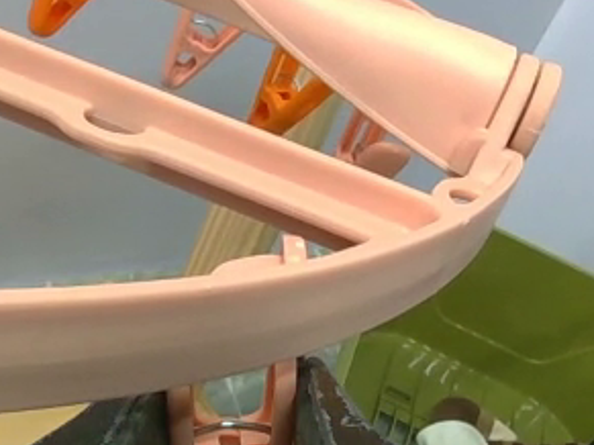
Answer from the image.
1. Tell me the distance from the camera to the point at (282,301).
approximately 10.3 cm
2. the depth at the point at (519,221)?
approximately 92.7 cm
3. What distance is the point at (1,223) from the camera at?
approximately 64.4 cm
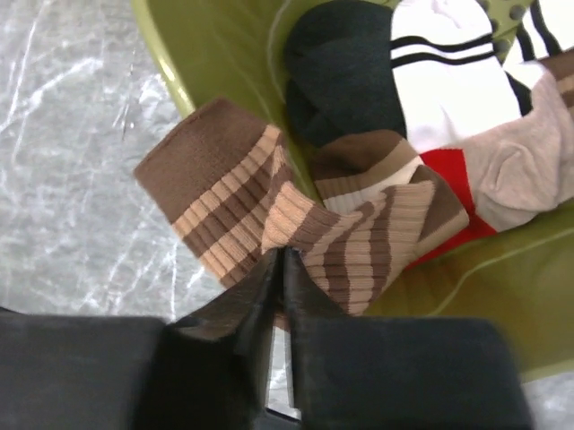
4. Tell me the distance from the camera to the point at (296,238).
approximately 14.4 cm
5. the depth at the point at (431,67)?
approximately 23.5 cm
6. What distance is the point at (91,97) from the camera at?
approximately 36.0 cm
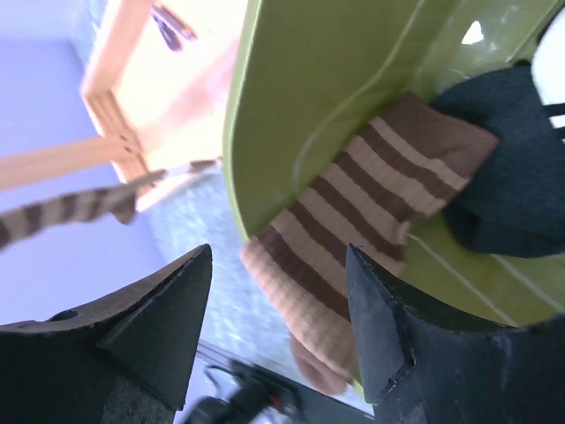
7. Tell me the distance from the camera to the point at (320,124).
approximately 19.8 cm
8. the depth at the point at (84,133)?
approximately 73.7 cm
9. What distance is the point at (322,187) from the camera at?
approximately 20.4 cm
